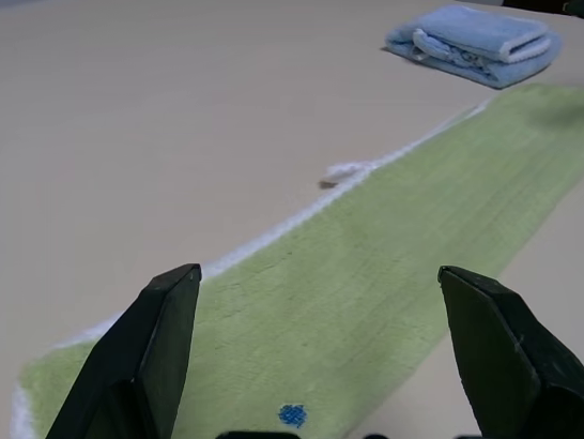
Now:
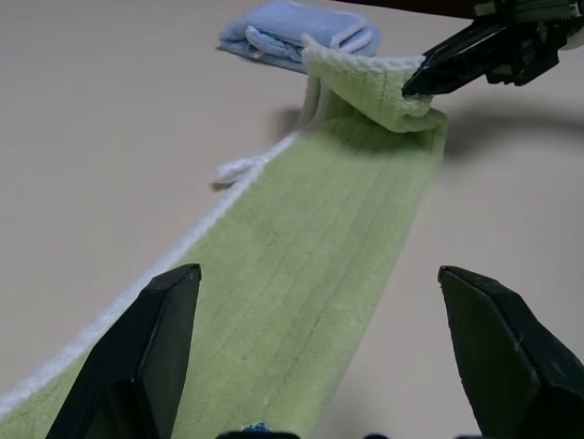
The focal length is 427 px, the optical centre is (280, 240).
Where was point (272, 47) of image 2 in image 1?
[437, 50]
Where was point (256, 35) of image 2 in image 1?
[423, 38]
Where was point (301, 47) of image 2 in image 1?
[467, 52]
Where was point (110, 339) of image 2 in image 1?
on the gripper
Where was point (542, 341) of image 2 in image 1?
on the gripper
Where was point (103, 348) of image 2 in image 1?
on the gripper
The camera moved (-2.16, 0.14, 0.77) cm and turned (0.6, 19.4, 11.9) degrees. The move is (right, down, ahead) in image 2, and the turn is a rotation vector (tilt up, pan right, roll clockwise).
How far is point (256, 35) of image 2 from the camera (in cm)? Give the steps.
Match in image 1: (423, 38)
Lens distortion: small
With the camera's turn undone = (423, 38) rotated by (-0.6, -19.4, -11.9) degrees = (232, 41)
Disparity in x = 232 - 256 = -24 px
Pixels from centre = 232 - 280 = -48 px
Depth = (focal length * move right - pixels from centre * move ahead) / disparity = (427 * (-2.16) - (-48) * 0.77) / (-24) = (-922.32 - (-36.96)) / (-24) = -885.36 / (-24) = 36.9 cm
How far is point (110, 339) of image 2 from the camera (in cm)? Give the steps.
Match in image 1: it moves with the camera, so can't triangulate
Depth by eye ≈ 8.3 cm
